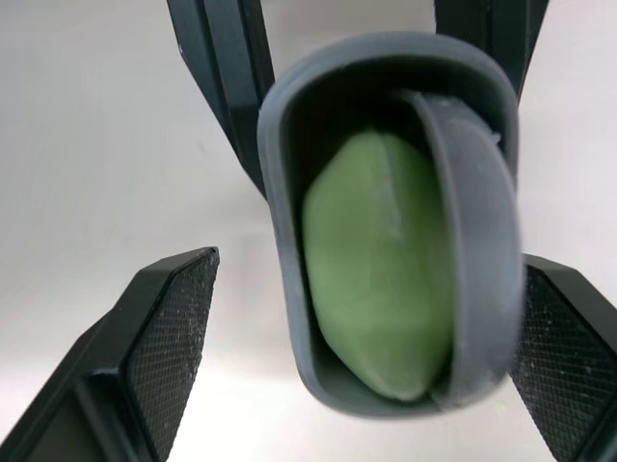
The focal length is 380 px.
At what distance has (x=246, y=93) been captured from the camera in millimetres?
81

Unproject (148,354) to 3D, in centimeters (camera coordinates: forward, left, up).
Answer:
(6.2, 2.7, -2.0)

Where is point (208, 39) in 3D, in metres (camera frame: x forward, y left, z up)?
(0.079, 0.021, 0.041)

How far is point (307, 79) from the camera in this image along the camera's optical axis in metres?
0.060

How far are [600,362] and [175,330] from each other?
74 millimetres

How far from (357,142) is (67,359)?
0.058 m

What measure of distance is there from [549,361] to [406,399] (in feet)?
0.092

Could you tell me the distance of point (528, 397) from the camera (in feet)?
0.254

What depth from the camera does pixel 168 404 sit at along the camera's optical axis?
6.8 centimetres

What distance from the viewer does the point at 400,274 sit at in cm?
5.7

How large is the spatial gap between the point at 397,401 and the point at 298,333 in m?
0.023

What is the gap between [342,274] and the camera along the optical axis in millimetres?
64

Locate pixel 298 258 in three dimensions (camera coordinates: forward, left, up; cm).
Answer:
(7.0, 0.2, -0.5)

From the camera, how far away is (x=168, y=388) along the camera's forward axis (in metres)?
0.068

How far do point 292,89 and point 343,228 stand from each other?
0.081 ft

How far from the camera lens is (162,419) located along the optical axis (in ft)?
0.218

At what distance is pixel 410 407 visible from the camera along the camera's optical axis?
72mm

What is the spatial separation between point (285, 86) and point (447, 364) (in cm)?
5.7
